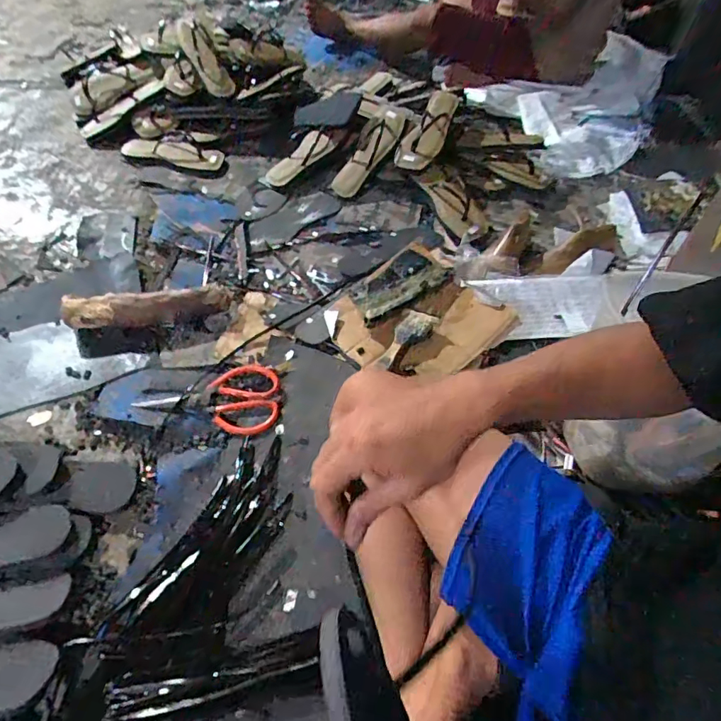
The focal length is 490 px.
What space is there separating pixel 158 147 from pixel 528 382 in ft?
3.630

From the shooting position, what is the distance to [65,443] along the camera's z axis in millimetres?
699

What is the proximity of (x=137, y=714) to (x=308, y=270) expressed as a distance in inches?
27.60

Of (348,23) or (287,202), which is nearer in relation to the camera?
(287,202)

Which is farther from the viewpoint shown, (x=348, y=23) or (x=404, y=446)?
(x=348, y=23)

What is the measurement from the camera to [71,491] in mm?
637

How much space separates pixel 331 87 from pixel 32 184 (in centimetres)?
77.5

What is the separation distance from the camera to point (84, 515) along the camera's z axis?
627mm

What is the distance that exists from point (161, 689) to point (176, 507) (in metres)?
0.206

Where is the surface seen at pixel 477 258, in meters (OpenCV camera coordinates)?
(0.219, -0.190, 0.922)

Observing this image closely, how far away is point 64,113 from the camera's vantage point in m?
1.235

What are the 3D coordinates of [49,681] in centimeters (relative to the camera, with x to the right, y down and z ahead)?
(-31.1, 32.1, 49.4)

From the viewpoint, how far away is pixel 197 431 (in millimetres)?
702

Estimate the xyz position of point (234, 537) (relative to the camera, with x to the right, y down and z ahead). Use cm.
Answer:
(-15.9, 22.3, 62.2)

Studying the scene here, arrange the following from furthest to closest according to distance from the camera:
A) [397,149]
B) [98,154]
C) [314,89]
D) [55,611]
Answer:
[314,89], [98,154], [397,149], [55,611]

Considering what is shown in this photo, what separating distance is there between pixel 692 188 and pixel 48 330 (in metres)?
1.188

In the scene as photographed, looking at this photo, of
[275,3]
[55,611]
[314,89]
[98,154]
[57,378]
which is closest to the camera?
[55,611]

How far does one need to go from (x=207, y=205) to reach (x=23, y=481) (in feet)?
2.102

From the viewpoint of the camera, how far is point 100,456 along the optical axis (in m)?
0.687

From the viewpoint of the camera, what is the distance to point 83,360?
780 millimetres

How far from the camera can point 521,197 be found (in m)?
1.086

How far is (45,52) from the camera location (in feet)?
4.848
